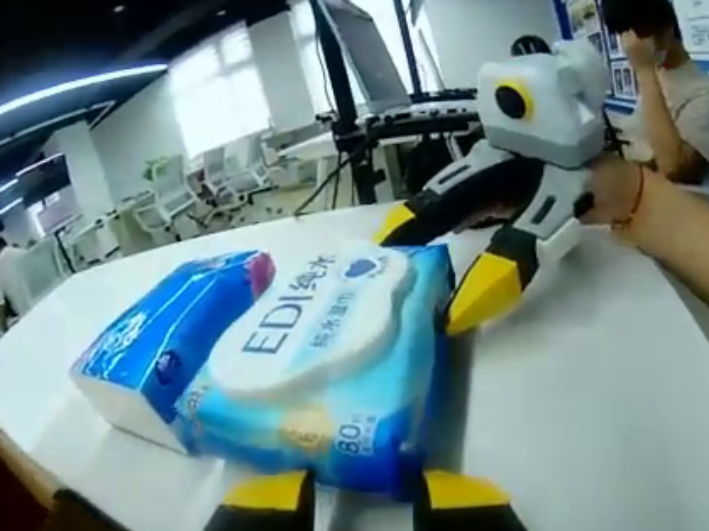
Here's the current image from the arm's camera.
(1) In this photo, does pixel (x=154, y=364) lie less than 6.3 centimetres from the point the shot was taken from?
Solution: No.
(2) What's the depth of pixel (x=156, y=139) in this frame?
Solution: 451.7 centimetres.
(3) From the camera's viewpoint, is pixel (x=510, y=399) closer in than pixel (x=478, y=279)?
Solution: Yes.
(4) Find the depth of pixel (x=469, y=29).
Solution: 312.9 centimetres.
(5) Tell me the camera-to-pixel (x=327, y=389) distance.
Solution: 12.0 centimetres.
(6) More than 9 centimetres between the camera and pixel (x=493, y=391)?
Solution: Yes.
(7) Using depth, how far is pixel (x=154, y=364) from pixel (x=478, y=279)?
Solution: 16.4 centimetres.
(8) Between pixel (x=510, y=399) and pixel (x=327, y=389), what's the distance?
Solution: 8.7 centimetres.
